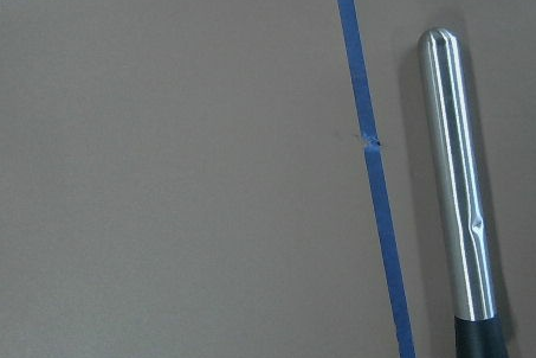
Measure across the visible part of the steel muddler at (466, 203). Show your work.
Physical size: about 2.6 cm
Edges: (440, 208), (483, 201)
Size in the image = sqrt((483 - 440)^2 + (208 - 201)^2) = 44 px
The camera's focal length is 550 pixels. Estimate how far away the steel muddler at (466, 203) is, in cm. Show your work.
Distance = focal length * physical size / size in the image = 550 * 2.6 / 44 = 32.5 cm
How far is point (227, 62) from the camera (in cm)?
34.5
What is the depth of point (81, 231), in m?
0.348
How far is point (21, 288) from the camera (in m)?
0.349
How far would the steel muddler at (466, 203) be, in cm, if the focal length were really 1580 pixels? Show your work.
Distance = focal length * physical size / size in the image = 1580 * 2.6 / 44 = 93.4 cm
